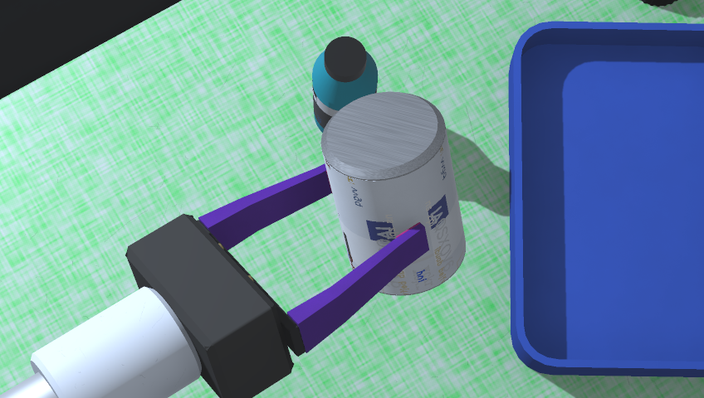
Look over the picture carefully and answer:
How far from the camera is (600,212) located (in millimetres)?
1300

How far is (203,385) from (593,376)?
0.29 meters

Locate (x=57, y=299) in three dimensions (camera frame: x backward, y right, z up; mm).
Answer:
(-1283, -223, -76)

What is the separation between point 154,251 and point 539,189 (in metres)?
0.41

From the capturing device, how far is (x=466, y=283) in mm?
1289

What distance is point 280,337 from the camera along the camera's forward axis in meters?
0.96

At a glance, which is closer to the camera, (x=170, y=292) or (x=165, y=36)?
(x=170, y=292)

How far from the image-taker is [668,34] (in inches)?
51.52

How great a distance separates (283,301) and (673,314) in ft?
0.97

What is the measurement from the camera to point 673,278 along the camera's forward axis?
1.29 metres

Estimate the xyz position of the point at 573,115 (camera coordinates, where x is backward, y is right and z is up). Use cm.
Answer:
(-132.0, 17.2, 6.5)

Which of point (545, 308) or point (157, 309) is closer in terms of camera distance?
point (157, 309)

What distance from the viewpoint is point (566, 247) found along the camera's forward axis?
1293 millimetres

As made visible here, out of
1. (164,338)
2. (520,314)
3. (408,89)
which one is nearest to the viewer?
(164,338)

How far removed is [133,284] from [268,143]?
0.15 metres

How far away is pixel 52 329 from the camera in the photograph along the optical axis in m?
1.28

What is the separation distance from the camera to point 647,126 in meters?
1.32

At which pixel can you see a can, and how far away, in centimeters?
(395, 184), 97.3 centimeters
